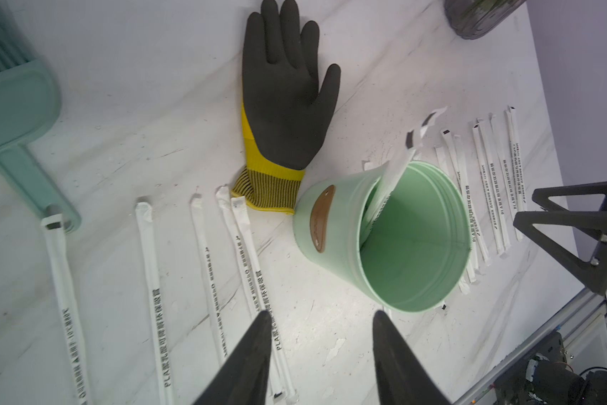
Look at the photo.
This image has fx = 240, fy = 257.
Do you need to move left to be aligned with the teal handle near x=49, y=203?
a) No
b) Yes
b
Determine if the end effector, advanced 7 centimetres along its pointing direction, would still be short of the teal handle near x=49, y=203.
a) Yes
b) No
a
